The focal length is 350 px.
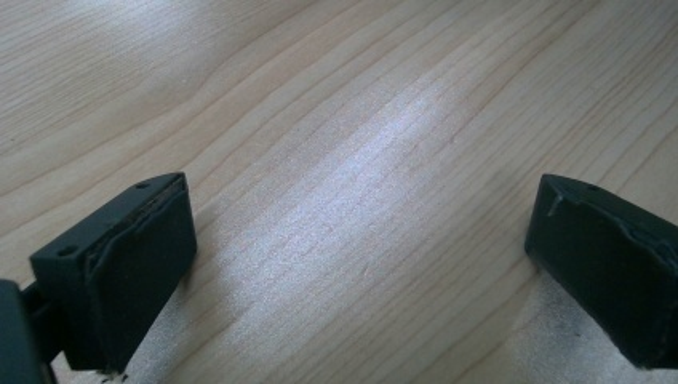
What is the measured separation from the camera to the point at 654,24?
0.134 metres

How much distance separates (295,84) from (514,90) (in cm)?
7.7

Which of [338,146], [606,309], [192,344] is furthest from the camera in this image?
[338,146]

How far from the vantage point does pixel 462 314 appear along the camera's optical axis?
0.303ft

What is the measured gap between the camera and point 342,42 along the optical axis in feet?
0.419

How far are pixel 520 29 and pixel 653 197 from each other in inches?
2.92

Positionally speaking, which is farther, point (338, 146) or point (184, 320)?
point (338, 146)

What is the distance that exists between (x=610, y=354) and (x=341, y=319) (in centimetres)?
7.0

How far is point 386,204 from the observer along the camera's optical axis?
10.4cm

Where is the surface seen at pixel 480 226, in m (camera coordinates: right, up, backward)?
(0.041, -0.010, -0.102)

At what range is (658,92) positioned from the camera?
0.400ft

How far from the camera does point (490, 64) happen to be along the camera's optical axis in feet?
0.411

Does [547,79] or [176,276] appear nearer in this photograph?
[176,276]

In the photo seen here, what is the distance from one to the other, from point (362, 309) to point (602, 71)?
12.1 centimetres

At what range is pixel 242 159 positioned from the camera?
0.356ft

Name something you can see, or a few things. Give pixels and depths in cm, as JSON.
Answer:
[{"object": "pale wooden table", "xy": [336, 119], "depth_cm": 11.5}]

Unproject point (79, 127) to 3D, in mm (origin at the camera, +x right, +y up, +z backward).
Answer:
(-84, 21, -111)

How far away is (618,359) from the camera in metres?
0.089
